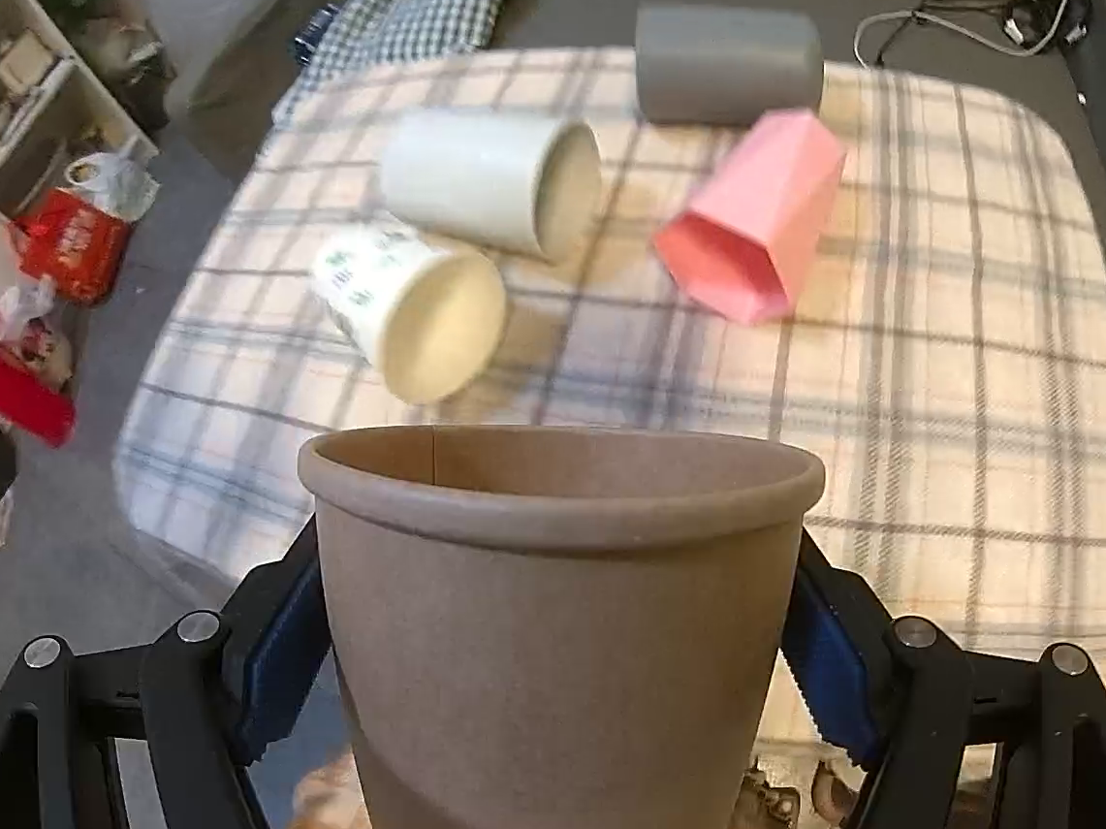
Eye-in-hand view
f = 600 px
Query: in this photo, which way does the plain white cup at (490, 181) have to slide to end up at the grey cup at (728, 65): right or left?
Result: right
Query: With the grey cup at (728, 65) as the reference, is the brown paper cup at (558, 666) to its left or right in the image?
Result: left
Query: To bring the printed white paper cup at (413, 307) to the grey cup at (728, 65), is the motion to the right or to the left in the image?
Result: right
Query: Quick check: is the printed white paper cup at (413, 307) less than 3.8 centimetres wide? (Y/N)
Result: N
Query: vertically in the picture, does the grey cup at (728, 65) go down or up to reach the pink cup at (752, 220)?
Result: down
